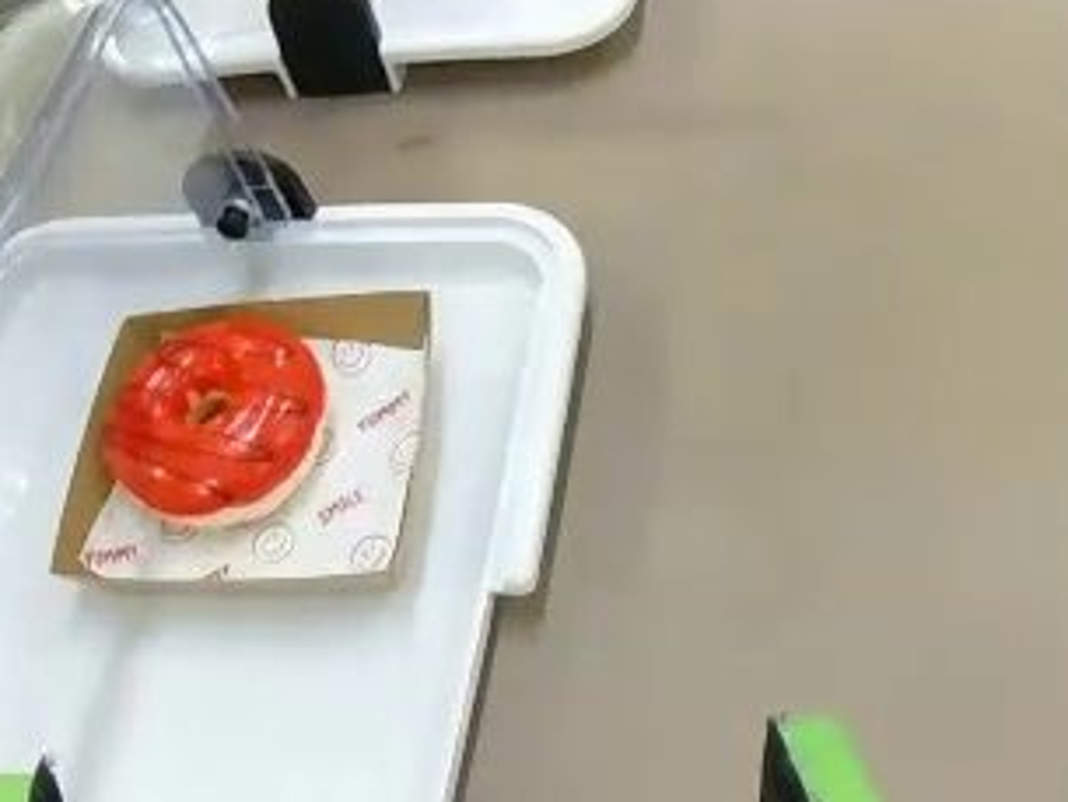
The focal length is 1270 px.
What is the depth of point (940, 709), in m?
0.396
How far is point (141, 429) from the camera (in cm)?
50.1
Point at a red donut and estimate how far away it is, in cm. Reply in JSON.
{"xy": [218, 418], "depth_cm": 50.1}
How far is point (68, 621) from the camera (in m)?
0.502
